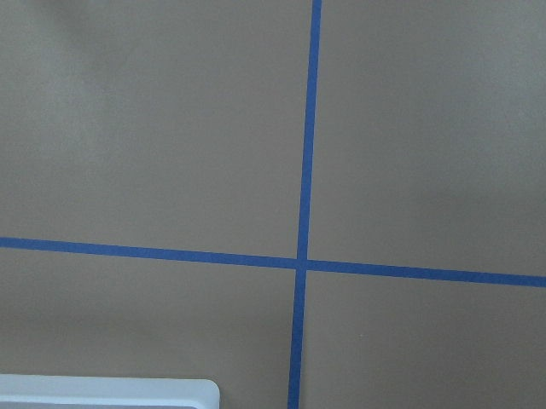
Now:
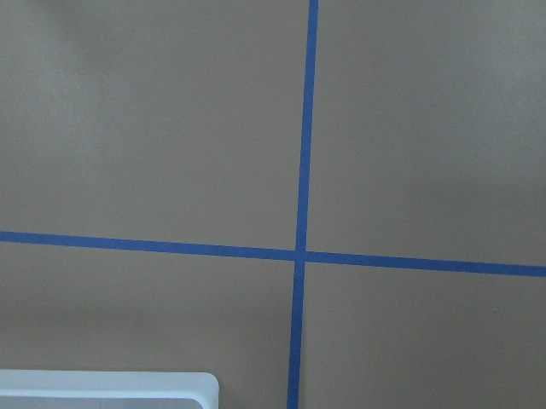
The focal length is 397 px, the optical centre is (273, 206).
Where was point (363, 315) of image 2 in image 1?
[363, 324]
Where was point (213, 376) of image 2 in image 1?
[214, 383]
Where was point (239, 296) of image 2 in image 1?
[240, 304]
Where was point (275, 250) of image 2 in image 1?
[277, 258]
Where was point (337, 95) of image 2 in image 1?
[339, 105]
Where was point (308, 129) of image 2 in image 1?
[310, 138]
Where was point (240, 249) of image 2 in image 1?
[241, 256]
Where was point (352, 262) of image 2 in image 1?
[353, 271]
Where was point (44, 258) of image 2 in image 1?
[49, 264]
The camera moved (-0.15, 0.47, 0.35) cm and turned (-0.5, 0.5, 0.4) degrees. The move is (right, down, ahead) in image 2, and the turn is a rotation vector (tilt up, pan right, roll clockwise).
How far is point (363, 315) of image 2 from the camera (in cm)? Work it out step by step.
Match in image 1: (363, 324)
Lens distortion: small
Without the rotation = (363, 324) rotated by (0.5, -0.5, -0.4) degrees = (360, 319)
Shift in y = 319 - 315 = 4 px, too small to triangulate
Depth by eye ≈ 36.7 cm
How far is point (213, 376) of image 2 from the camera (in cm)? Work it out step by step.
Match in image 1: (214, 383)
Lens distortion: small
Without the rotation = (214, 383) rotated by (0.5, -0.5, -0.4) degrees = (212, 380)
Shift in y = 380 - 376 = 4 px, too small to triangulate
Depth by eye ≈ 35.3 cm
